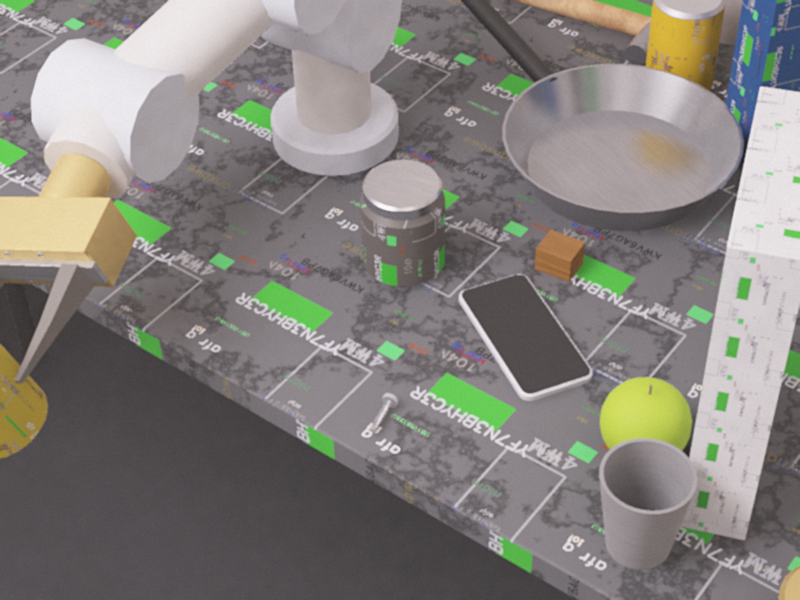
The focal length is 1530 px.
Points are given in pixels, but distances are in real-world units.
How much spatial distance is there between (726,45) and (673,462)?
2.244 ft

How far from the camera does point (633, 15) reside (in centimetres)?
171.7

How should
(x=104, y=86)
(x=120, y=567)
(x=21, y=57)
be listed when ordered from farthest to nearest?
(x=120, y=567), (x=21, y=57), (x=104, y=86)

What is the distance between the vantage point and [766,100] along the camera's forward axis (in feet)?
3.739

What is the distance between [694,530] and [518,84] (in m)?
0.615

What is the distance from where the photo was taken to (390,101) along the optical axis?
1595mm

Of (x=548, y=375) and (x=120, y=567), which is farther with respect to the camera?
(x=120, y=567)

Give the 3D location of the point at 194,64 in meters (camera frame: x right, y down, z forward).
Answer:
(-0.180, -0.206, 1.340)

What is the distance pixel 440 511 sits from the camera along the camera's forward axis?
1.274 metres

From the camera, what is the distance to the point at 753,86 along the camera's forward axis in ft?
4.933

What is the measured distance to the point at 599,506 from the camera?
1.255 meters

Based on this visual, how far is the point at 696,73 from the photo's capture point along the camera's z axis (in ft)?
5.307

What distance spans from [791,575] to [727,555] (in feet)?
0.221

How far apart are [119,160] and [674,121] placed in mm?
612

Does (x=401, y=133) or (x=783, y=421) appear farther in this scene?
(x=401, y=133)

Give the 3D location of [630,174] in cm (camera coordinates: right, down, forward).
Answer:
(23.4, -12.7, 155.2)

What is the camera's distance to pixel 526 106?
1586 mm
